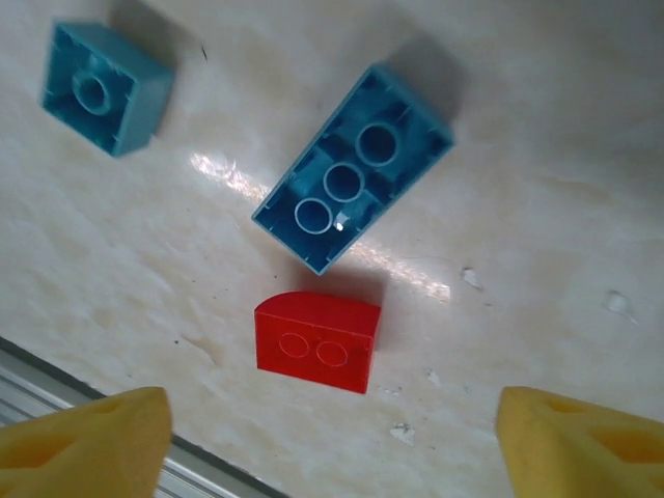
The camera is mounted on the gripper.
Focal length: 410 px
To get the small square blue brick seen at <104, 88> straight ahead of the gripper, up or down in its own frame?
up
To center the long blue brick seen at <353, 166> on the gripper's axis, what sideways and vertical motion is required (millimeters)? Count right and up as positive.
(6, 42)
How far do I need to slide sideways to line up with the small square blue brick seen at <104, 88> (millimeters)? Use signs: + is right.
-76
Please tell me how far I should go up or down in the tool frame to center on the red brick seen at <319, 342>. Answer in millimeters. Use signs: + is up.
-30
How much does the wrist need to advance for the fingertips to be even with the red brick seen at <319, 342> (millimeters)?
62
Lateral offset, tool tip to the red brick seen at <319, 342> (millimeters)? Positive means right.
-6
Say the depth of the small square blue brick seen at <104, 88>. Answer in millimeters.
134
